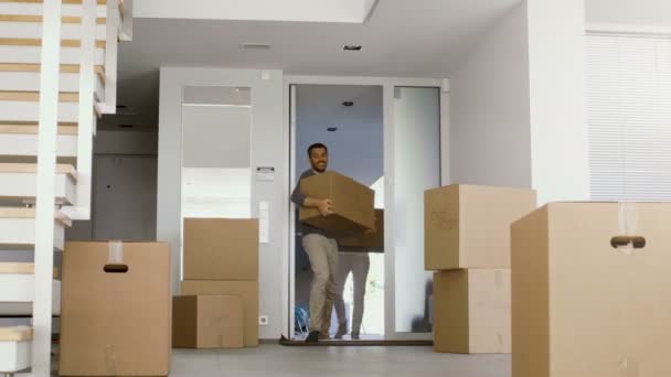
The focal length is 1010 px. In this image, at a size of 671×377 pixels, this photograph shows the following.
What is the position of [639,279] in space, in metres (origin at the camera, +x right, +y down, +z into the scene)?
(0.71, 0.21, 2.35)

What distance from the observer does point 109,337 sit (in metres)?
3.63

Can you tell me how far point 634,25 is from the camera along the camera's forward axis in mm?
6426

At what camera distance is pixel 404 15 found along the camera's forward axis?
605cm

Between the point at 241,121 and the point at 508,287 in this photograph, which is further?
the point at 241,121

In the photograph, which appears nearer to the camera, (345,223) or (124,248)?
(124,248)

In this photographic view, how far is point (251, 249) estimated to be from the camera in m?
6.44

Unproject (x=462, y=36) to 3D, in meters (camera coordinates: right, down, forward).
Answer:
(0.82, -0.98, 6.55)

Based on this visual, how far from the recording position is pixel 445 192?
5.22 metres

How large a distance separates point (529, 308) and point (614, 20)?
426 centimetres

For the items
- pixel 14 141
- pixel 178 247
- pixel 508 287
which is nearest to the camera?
pixel 14 141

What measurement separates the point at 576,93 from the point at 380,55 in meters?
1.70

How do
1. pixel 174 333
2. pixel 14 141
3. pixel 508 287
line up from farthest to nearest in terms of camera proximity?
pixel 174 333, pixel 508 287, pixel 14 141

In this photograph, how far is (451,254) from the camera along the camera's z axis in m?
5.14

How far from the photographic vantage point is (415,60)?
7.16 meters

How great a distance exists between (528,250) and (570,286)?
213mm

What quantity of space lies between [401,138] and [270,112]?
101 cm

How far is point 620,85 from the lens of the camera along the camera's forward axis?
6410 mm

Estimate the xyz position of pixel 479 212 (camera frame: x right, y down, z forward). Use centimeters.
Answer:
(73, 12, 512)

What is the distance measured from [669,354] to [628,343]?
10 cm

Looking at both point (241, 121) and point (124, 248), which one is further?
point (241, 121)

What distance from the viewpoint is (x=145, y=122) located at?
952 cm

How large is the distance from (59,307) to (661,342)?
2.16 m
